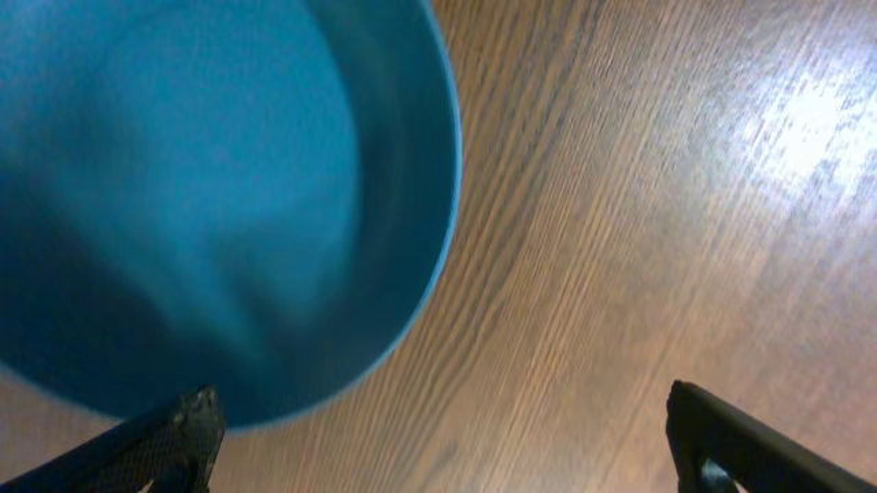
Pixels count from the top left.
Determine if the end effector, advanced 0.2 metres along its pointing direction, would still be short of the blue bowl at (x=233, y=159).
nope

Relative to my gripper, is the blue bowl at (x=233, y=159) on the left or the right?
left

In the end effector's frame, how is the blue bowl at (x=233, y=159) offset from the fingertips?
left: 0.087 metres, up: 0.025 metres, forward: 0.116 metres

